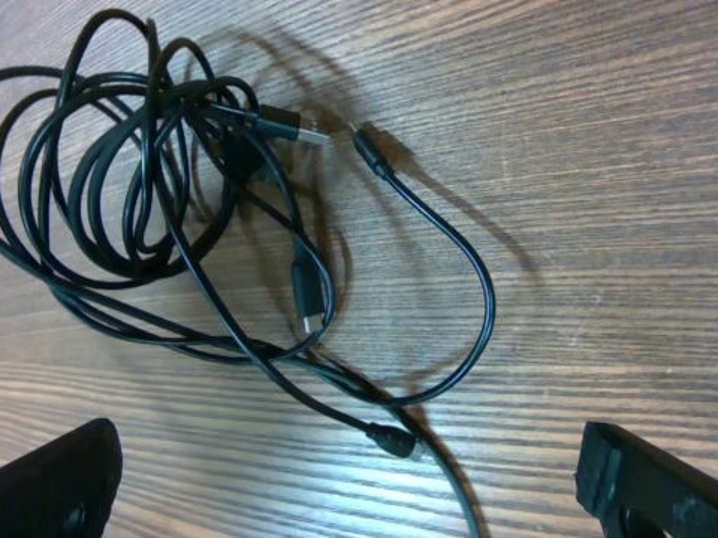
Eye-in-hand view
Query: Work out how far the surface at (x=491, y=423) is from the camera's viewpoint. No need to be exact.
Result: Somewhere near 18 centimetres.
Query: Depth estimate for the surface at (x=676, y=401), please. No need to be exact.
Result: I'd say 15 centimetres.
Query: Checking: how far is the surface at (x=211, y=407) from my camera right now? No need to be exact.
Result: 26 centimetres.
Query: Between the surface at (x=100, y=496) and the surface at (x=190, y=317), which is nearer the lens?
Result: I'd say the surface at (x=100, y=496).
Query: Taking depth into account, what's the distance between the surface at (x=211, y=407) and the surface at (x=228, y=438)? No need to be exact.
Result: About 2 centimetres apart.
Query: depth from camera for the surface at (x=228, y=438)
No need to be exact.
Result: 26 centimetres from the camera.
